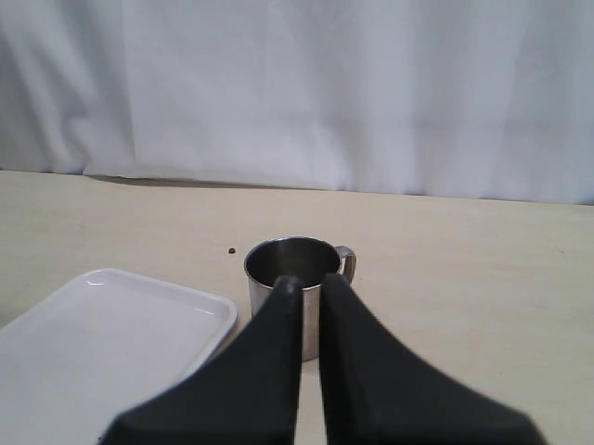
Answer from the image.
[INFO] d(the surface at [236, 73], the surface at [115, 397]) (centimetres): 46.9
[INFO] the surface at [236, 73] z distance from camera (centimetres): 68.0
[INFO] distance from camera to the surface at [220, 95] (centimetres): 70.1
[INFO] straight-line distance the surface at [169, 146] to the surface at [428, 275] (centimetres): 46.2
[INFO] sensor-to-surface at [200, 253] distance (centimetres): 57.9
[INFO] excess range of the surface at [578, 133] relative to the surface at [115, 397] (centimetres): 27.5
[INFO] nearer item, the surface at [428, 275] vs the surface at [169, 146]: surface at [428, 275]
